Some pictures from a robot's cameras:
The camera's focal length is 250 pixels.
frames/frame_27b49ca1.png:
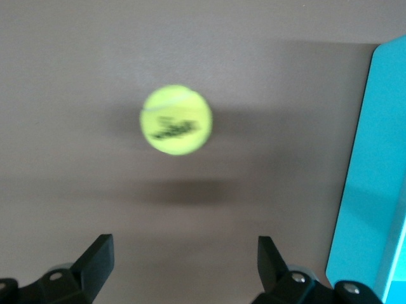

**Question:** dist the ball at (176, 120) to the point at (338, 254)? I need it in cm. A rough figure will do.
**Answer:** 26cm

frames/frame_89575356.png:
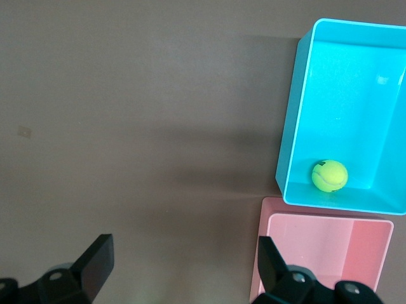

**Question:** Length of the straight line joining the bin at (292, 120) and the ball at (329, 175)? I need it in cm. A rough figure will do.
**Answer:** 14cm

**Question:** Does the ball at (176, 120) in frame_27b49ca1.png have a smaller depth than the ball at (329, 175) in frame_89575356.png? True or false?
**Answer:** true

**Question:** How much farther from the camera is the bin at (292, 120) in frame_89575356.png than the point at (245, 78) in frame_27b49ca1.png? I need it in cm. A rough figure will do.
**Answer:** 19cm

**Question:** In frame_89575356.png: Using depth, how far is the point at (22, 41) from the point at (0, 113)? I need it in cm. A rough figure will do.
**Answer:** 17cm

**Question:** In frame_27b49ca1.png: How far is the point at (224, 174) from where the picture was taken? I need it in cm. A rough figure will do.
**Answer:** 29cm

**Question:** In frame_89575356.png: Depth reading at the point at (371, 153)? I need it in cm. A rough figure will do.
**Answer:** 53cm

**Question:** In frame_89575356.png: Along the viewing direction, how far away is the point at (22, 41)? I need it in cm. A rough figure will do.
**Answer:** 50cm

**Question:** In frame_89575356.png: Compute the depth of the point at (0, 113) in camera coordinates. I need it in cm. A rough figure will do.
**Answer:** 54cm

